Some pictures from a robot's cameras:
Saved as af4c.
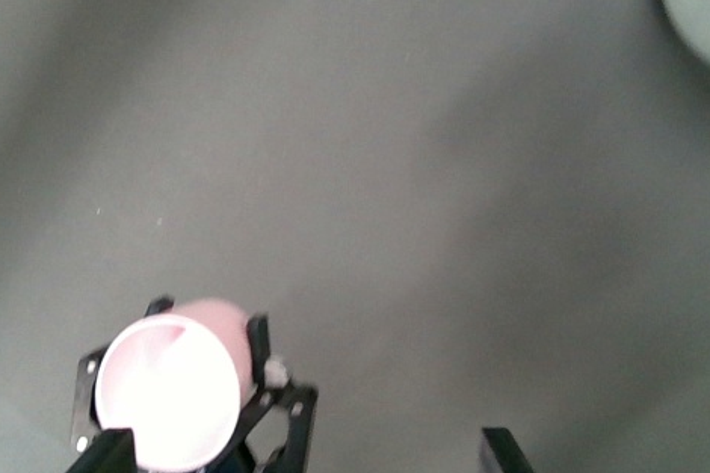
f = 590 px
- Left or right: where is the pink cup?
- left
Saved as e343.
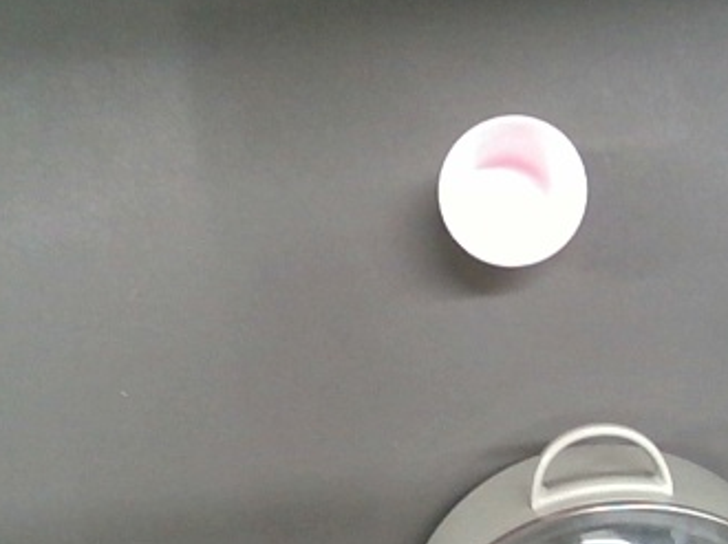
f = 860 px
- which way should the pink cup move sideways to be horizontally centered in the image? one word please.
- left
